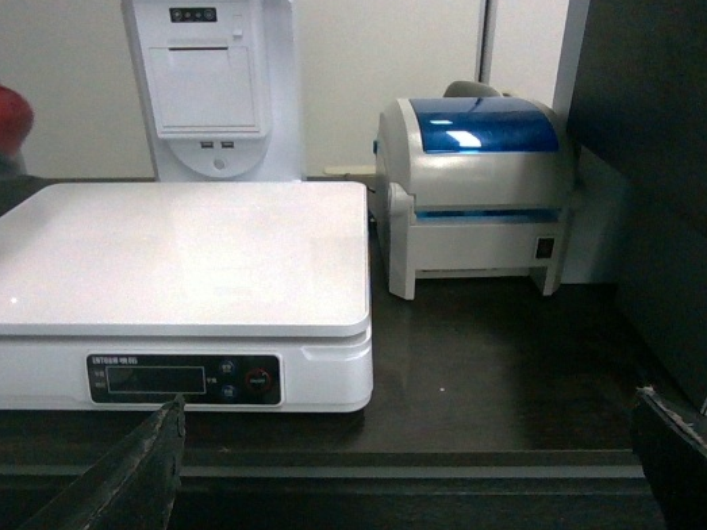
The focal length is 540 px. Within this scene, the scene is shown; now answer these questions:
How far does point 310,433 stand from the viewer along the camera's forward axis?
38.0 cm

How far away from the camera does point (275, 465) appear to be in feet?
1.21

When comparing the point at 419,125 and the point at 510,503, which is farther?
the point at 419,125

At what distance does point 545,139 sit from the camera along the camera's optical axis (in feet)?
1.65

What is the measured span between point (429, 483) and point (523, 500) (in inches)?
2.84

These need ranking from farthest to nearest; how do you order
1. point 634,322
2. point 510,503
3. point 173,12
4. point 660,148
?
point 173,12, point 634,322, point 510,503, point 660,148

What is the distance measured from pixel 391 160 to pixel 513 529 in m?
0.34

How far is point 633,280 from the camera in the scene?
49.9 cm

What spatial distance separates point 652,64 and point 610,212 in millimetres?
183

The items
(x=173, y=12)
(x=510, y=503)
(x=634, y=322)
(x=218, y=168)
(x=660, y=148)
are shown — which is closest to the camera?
(x=660, y=148)

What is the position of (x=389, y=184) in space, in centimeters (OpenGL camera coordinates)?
(3.5, 7.7, -52.8)

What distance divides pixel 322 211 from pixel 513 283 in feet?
0.68

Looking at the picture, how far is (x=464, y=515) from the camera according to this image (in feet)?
1.29

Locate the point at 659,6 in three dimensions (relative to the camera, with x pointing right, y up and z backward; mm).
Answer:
(191, 162, -350)

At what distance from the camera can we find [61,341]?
0.36 m

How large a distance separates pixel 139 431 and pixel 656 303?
0.47 metres

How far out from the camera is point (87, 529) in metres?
0.07

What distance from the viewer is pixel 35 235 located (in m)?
0.49

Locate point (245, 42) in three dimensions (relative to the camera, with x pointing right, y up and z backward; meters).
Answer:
(-0.113, 0.232, -0.579)

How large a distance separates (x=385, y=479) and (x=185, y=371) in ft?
0.53

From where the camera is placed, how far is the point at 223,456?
1.194 feet

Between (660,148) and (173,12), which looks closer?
(660,148)
